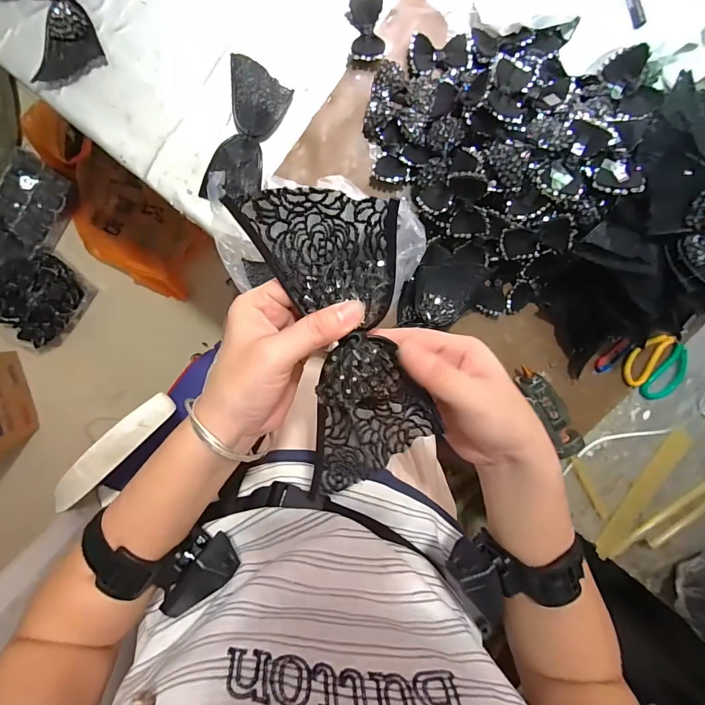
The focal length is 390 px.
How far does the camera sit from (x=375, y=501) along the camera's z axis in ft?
1.257

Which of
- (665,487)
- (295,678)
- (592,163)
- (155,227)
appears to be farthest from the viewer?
(155,227)

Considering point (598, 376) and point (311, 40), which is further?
point (598, 376)

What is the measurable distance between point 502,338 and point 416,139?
1.105 ft

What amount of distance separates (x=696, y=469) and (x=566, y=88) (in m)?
0.698

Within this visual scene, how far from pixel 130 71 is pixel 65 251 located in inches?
34.85

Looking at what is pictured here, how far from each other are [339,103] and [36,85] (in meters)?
0.429

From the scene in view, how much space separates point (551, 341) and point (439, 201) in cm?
32.0

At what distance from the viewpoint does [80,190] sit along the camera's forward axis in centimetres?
107.6

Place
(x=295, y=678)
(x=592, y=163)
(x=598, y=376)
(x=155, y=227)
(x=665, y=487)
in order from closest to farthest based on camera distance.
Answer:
(x=295, y=678), (x=592, y=163), (x=598, y=376), (x=665, y=487), (x=155, y=227)

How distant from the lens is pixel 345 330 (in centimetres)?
23.5

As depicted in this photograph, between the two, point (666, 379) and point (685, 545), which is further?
point (685, 545)

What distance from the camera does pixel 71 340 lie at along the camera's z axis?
128.4 cm

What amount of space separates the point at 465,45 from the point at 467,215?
9.97 inches

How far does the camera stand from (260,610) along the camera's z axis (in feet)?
0.817

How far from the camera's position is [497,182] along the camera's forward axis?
1.644 feet

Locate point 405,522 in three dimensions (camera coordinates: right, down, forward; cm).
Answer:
(5.0, 16.3, 38.9)

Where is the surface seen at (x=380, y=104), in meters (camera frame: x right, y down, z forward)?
(0.039, -0.358, 0.545)

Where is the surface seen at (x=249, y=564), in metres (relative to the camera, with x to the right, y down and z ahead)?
(-0.083, 0.168, 0.316)

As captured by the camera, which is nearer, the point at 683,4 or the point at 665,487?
the point at 683,4

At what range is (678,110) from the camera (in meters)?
0.486

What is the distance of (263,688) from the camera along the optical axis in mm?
200

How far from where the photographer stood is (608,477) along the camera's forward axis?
0.735 m
